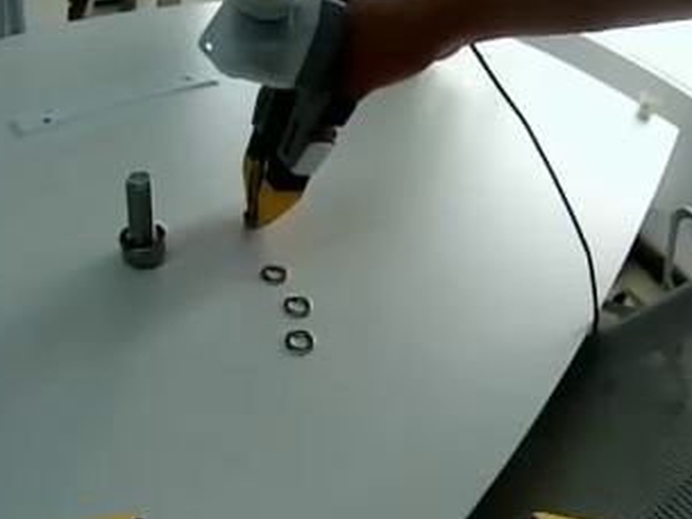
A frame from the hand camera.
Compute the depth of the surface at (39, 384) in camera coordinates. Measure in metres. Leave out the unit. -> 0.232
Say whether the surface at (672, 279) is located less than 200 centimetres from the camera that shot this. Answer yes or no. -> Yes.
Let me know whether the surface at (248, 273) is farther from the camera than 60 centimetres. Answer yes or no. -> No.
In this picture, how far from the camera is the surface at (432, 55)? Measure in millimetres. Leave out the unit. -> 289
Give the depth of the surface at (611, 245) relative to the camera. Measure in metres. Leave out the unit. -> 0.520
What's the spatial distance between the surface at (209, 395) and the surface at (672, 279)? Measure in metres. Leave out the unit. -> 1.421
